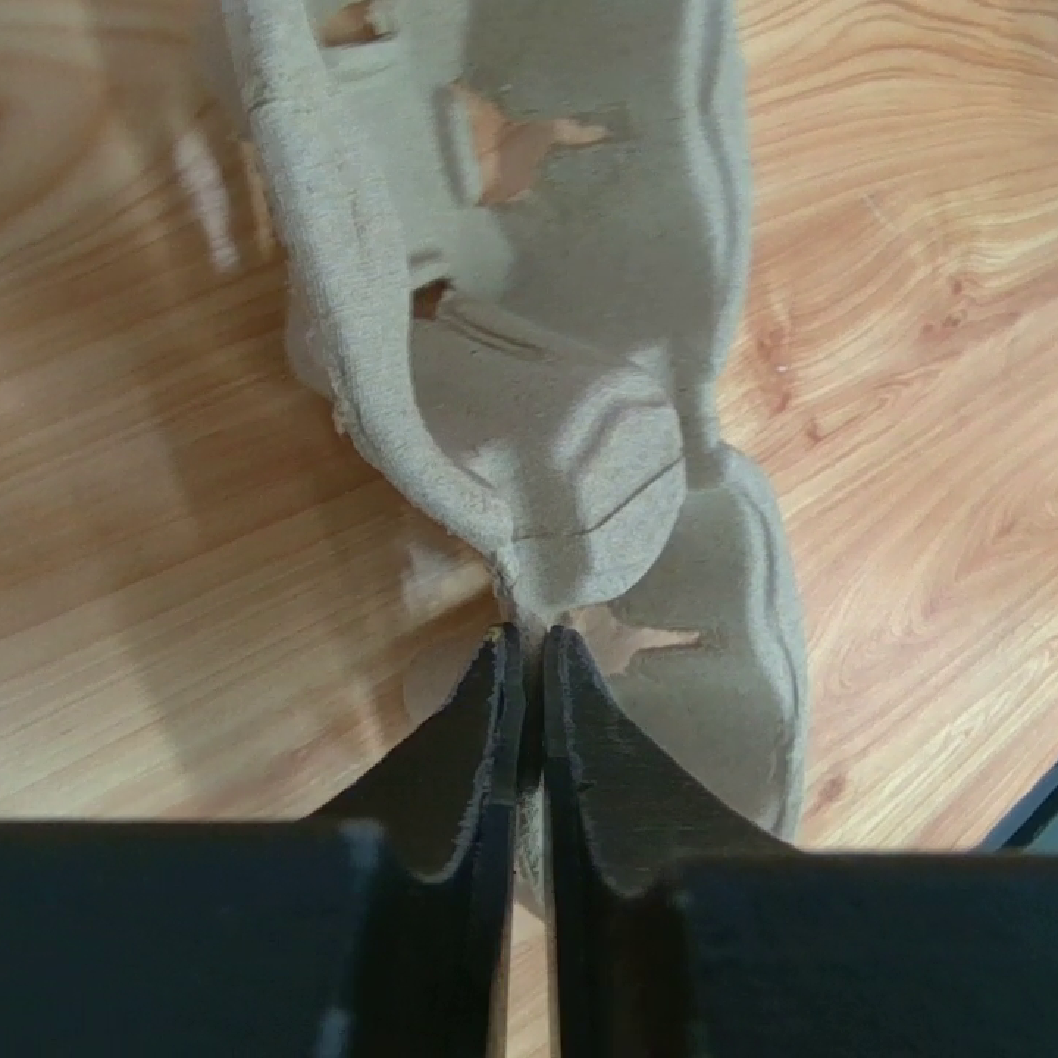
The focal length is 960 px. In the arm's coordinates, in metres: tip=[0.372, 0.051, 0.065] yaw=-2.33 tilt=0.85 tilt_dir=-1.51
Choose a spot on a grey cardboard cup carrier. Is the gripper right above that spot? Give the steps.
Grey cardboard cup carrier: at (498, 137)
Spot straight below the gripper: (366, 566)
Error right in the image ≈ 0.024 m
Error up in the image ≈ 0.082 m
Image right, in the arm's axes = (cos(yaw), sin(yaw)) = (cos(-2.33), sin(-2.33)) = (-0.688, -0.725)
Image up, in the arm's axes = (-sin(yaw), cos(yaw)) = (0.725, -0.688)
Move = error right · image right + error up · image up = 0.024 · (-0.688, -0.725) + 0.082 · (0.725, -0.688) = (0.043, -0.074) m
Target = tip + move = (0.372, 0.051) + (0.043, -0.074) = (0.415, -0.023) m
Length of the move = √(0.043² + (-0.074)²) = 0.086 m
Lined up (within 0.02 m)? 0.086 ≥ 0.02, so no
